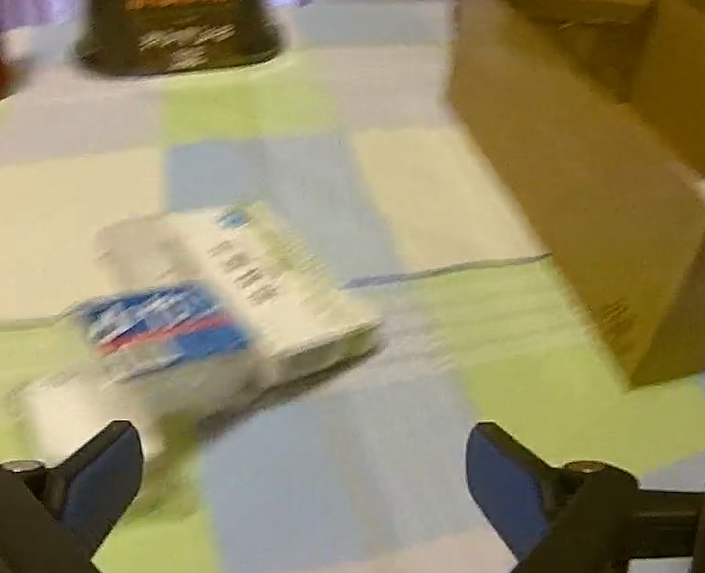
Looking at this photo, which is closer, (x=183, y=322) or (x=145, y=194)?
(x=183, y=322)

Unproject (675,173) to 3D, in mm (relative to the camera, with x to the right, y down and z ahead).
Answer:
(161, -55, 307)

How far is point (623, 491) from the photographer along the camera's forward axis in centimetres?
9.3

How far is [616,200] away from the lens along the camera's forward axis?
36.1cm

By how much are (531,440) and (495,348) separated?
6.4cm

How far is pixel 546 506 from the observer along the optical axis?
100 millimetres

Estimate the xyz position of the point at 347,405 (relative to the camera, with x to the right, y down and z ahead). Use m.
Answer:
(-0.002, 0.061, 0.345)

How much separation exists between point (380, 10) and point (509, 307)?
0.488 meters

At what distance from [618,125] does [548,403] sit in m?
0.157

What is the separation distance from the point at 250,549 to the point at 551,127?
31.1cm

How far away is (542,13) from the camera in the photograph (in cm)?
54.3

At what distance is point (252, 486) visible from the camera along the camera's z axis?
30.4 cm

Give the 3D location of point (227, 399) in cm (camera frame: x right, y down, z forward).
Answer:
(-6.0, 5.5, 32.2)

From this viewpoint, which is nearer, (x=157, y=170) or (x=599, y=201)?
(x=599, y=201)

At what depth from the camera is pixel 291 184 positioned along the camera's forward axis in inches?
18.95

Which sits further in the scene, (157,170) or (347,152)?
(347,152)

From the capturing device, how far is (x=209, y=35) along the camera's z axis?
1.916 feet

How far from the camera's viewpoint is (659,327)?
0.336 m

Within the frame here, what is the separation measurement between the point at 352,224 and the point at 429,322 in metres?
0.097

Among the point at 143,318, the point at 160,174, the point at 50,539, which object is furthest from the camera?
the point at 160,174

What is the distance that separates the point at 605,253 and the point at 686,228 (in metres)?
0.078

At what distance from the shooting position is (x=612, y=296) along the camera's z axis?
37.7 centimetres

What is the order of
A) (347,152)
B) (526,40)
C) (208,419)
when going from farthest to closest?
1. (347,152)
2. (526,40)
3. (208,419)
